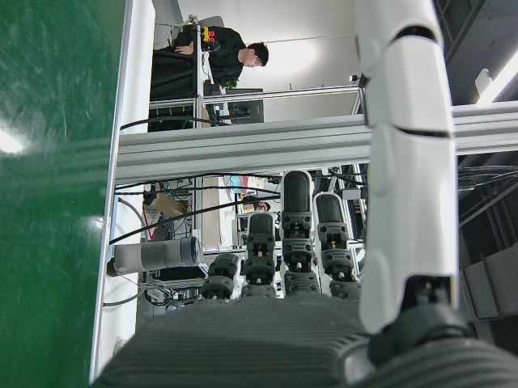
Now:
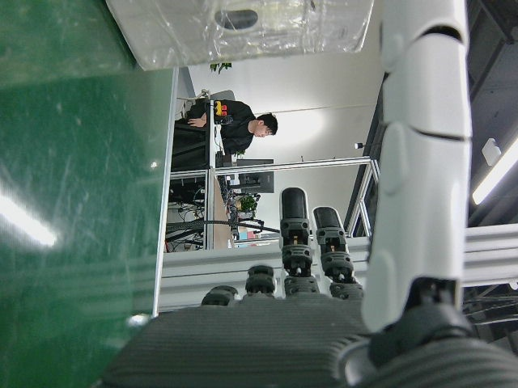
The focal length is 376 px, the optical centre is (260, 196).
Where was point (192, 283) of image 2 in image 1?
[157, 157]
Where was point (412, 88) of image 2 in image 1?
moved
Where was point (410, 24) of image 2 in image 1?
moved
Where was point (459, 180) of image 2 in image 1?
on the gripper
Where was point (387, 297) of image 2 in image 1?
on the gripper
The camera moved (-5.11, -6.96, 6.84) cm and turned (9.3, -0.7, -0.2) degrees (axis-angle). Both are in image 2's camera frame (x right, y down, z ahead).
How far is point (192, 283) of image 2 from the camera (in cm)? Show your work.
In image 1: (157, 157)
Lens distortion: small
Without the rotation = (157, 157) rotated by (-9.3, 0.7, 0.2) degrees = (162, 218)
Parallax in y = 218 − 283 = -65 px
Pixels from centre = 218 − 196 = 22 px
Depth = (focal length × move down − pixels from centre × move ahead) ÷ parallax = (376 × (-6.96) − 22 × 6.84) ÷ (-65) = (-2616.96 − 150.48) ÷ (-65) = -2767.44 ÷ (-65) = 42.6 cm
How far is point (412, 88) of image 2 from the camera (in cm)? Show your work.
In image 1: it moved, so can't triangulate
Estimated depth ≈ 7.6 cm
